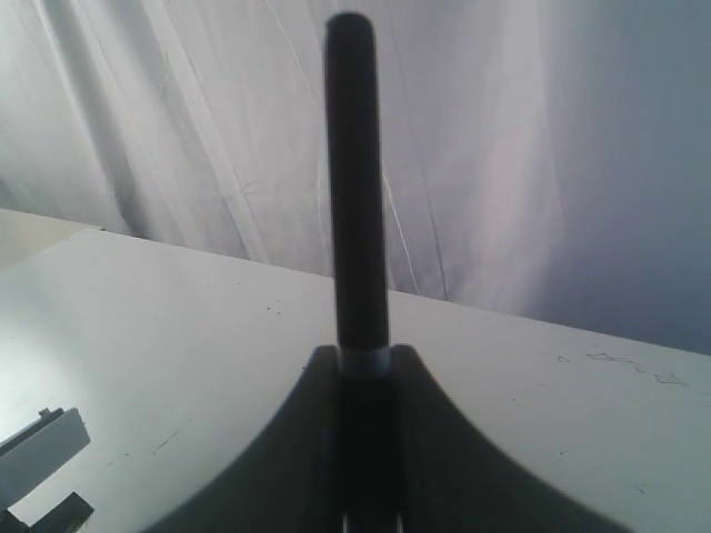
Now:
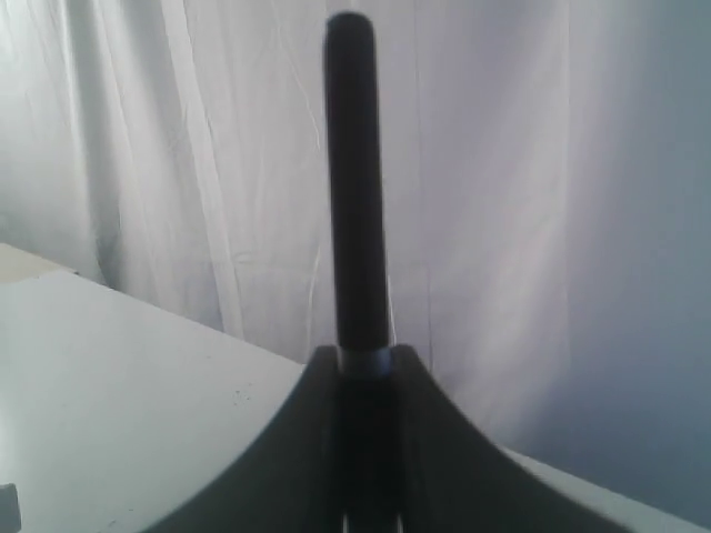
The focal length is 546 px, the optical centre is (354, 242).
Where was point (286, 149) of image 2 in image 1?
[268, 73]
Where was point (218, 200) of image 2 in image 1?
[216, 136]
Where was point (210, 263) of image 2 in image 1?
[222, 199]
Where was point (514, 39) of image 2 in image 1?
out of view
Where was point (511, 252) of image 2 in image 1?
[497, 138]
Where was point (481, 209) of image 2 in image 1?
[462, 100]
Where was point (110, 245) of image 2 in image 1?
[128, 198]
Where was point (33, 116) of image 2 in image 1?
[25, 83]
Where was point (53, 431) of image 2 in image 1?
[111, 369]
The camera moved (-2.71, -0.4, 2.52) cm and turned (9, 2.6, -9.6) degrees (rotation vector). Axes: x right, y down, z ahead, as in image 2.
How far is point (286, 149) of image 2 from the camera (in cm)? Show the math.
Same point in image 1: (268, 73)
Lens distortion: small
With the camera's turn undone = (268, 73) rotated by (-9, -2.6, 9.6) degrees = (268, 149)
Shift in x = 268 − 286 = -18 px
Pixels from centre = 268 − 354 = -86 px
Depth = (focal length × move right − pixels from centre × move ahead) ÷ shift = (546 × (-2.71) − (-86) × 2.52) ÷ (-18) = (-1479.66 − (-216.72)) ÷ (-18) = -1262.94 ÷ (-18) = 70.2 cm
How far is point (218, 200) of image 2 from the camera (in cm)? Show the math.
Same point in image 1: (216, 136)
Lens distortion: small
With the camera's turn undone = (216, 136) rotated by (-9, -2.6, 9.6) degrees = (205, 199)
Shift in x = 205 − 218 = -13 px
Pixels from centre = 205 − 354 = -149 px
Depth = (focal length × move right − pixels from centre × move ahead) ÷ shift = (546 × (-2.71) − (-149) × 2.52) ÷ (-13) = (-1479.66 − (-375.48)) ÷ (-13) = -1104.18 ÷ (-13) = 84.9 cm
